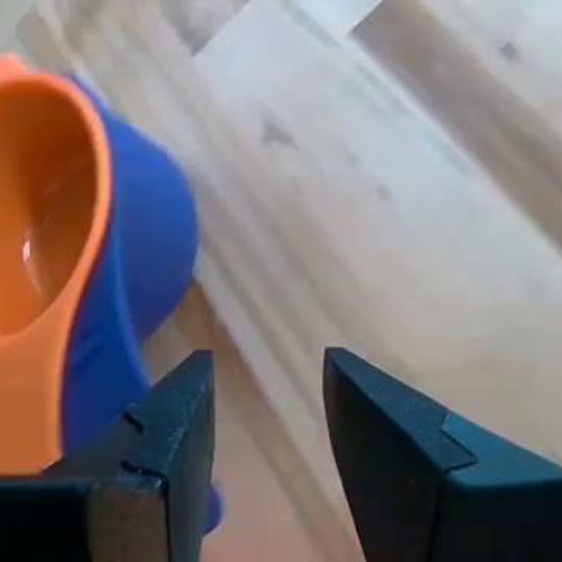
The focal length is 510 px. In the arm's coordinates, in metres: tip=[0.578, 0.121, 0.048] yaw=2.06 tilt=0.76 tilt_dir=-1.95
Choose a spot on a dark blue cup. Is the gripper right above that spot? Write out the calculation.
Dark blue cup: at (147, 236)
Spot straight below the gripper: (344, 373)
Offset right in the image ≈ -0.039 m
Offset up in the image ≈ 0.035 m
Image right, in the arm's axes = (cos(yaw), sin(yaw)) = (cos(2.06), sin(2.06)) = (-0.470, 0.883)
Image up, in the arm's axes = (-sin(yaw), cos(yaw)) = (-0.883, -0.470)
Move = offset right * image right + offset up * image up = -0.039 * (-0.470, 0.883) + 0.035 * (-0.883, -0.470) = (-0.013, -0.051) m
Goal = tip + move = (0.578, 0.121) + (-0.013, -0.051) = (0.565, 0.070) m
Length of the move = sqrt((-0.013)^2 + (-0.051)^2) = 0.053 m
Lined up (within 0.02 m)? 0.053 >= 0.02, so no
